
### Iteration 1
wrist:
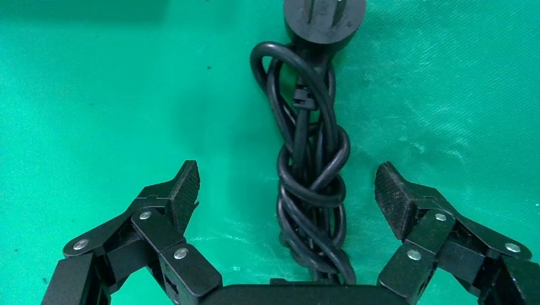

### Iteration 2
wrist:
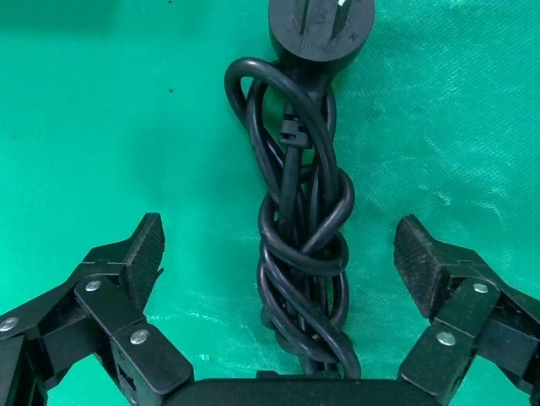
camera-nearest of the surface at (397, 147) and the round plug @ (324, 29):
The round plug @ (324, 29).

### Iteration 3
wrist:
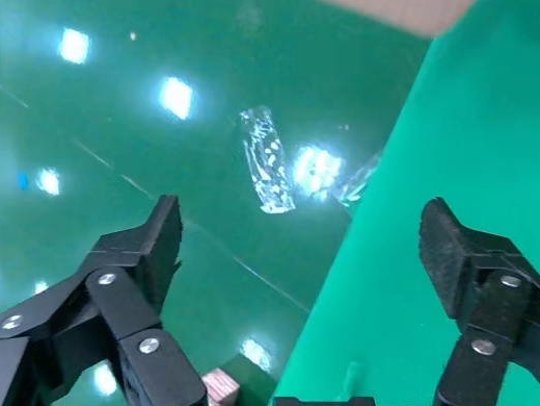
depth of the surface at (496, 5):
206mm.
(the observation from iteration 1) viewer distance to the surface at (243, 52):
158mm.
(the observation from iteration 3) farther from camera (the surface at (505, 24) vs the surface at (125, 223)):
The surface at (125, 223).
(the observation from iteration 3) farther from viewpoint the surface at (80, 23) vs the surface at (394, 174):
The surface at (80, 23).
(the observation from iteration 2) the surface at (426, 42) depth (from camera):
149mm.
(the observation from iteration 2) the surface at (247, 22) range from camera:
150mm.
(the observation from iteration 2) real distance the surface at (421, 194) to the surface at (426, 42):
62mm.
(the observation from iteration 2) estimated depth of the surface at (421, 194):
167mm.
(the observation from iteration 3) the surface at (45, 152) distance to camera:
442mm.
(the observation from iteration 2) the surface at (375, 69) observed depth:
154mm.
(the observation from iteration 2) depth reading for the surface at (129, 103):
167mm.
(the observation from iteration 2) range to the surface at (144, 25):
156mm.
